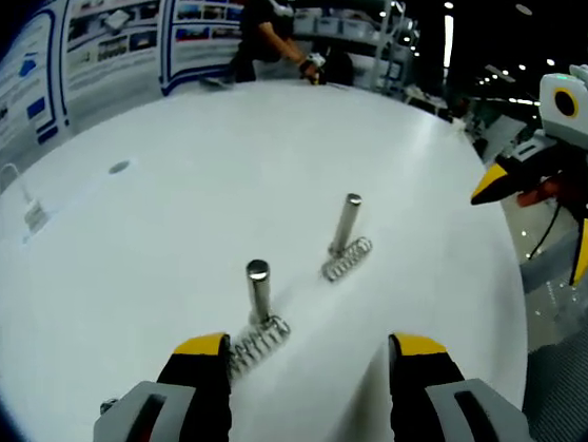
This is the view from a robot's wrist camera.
Operator: Judging by depth only, is pixel (x=119, y=271) nearer to the viewer than pixel (x=329, y=85)? True or false?
Robot: True.
Operator: Okay, pixel (x=143, y=168) versus pixel (x=235, y=358): which one's closer to the camera?
Robot: Pixel (x=235, y=358).
Operator: Find the distance between pixel (x=325, y=226) and the camera. Answer in cm.
Robot: 21.7 centimetres.
Operator: Say the depth of pixel (x=204, y=167). Answer in cm.
Robot: 28.3 centimetres.
Operator: Measure the straight-line distance from pixel (x=235, y=358) to pixel (x=204, y=167). Answer in cm.
Robot: 24.4 centimetres.
Operator: Checking: how far is pixel (x=261, y=343) from my camera right now, in cm?
Robot: 12.7 centimetres.
Operator: How far would I have to move to get from pixel (x=329, y=85) to pixel (x=119, y=271) in a straight line, in cm?
Robot: 143.4 centimetres.
Operator: Measure how far pixel (x=325, y=226) and pixel (x=261, y=343) are from each other. Answer in cm.
Robot: 12.6 centimetres.
